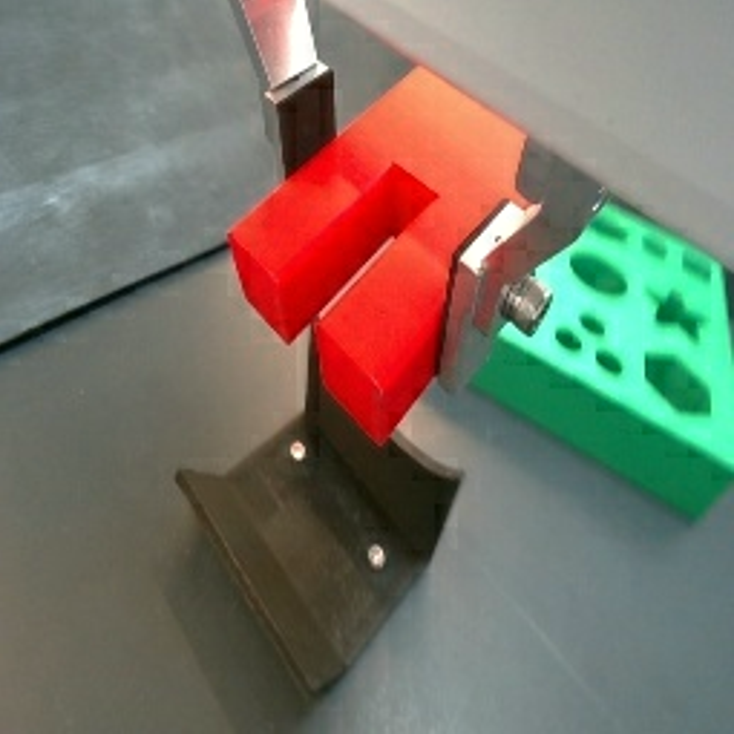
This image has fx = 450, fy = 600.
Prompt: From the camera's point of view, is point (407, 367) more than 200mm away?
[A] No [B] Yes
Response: A

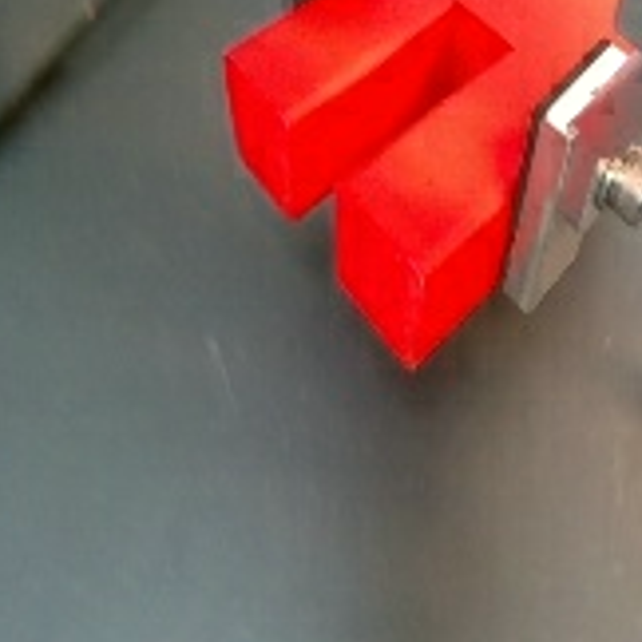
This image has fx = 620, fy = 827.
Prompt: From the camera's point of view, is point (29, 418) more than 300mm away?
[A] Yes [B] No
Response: B

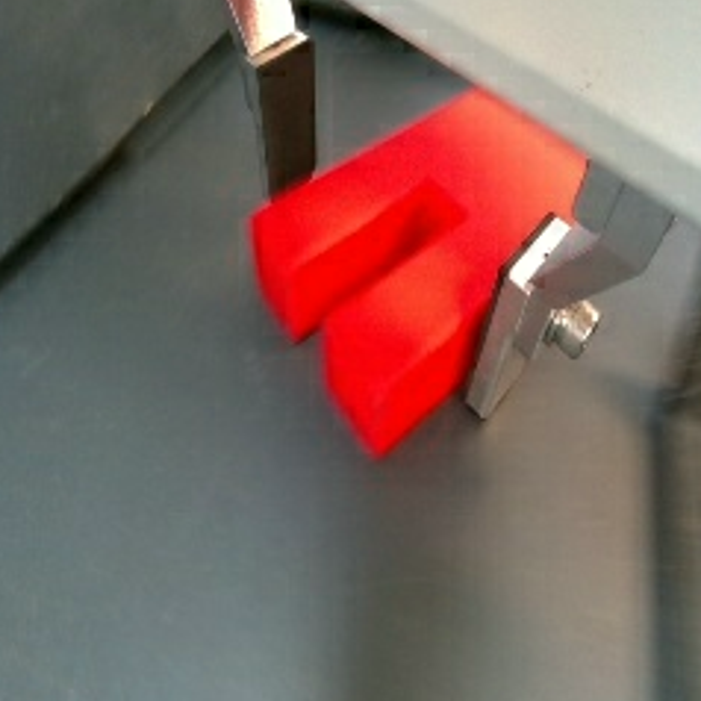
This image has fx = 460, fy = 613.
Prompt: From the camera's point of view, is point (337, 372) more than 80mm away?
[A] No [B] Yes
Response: B

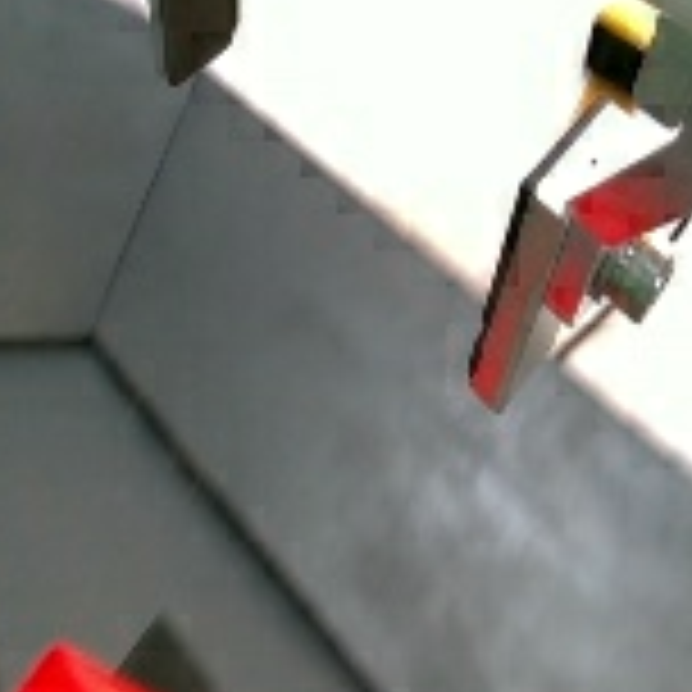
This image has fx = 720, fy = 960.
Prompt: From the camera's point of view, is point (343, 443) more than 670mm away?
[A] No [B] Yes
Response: A

